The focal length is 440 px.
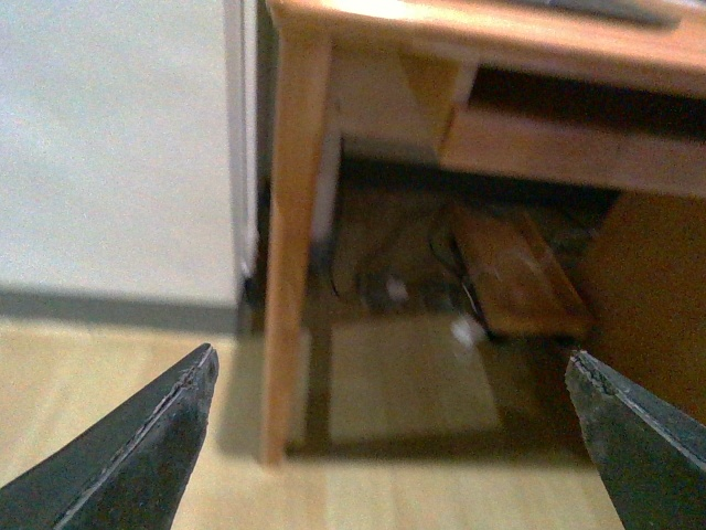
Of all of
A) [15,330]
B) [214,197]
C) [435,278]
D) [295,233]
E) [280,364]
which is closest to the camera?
[295,233]

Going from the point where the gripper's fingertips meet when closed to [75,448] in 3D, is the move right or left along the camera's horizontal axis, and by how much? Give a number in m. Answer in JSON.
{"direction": "left", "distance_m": 0.051}

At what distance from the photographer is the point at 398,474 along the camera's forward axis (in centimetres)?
80.0

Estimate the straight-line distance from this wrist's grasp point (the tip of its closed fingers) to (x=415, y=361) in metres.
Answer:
0.94

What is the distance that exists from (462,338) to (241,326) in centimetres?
53.1

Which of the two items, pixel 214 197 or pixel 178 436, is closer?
pixel 178 436

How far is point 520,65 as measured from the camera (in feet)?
0.99

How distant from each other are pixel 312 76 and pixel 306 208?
0.12 m

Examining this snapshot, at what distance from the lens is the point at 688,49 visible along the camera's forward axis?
31.9 centimetres

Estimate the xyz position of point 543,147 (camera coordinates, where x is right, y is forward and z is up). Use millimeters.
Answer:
(151, 347, 98)

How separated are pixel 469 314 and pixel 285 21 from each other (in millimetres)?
974

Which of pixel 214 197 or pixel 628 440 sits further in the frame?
pixel 214 197

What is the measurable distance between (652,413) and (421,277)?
1.17 meters

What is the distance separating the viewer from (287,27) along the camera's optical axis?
29.2cm

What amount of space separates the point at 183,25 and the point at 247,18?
96 mm

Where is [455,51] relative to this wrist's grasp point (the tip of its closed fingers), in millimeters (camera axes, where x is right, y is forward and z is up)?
(60, 193, 169)

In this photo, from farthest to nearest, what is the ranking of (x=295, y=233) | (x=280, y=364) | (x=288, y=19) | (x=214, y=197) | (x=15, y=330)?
(x=15, y=330)
(x=214, y=197)
(x=280, y=364)
(x=295, y=233)
(x=288, y=19)

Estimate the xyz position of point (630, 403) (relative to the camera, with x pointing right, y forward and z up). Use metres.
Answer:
(0.052, 0.081, -0.025)

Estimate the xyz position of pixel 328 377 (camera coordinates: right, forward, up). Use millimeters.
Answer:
(-52, 942, -226)

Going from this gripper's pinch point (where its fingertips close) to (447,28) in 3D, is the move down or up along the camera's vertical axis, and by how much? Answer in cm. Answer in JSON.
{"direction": "up", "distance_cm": 18.0}

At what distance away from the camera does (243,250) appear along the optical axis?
2.936ft

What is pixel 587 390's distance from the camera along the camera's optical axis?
0.09 meters

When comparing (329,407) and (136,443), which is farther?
(329,407)

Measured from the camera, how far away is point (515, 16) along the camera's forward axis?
315mm

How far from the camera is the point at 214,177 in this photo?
2.344 ft

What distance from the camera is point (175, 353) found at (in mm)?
921

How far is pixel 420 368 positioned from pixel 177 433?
0.95 meters
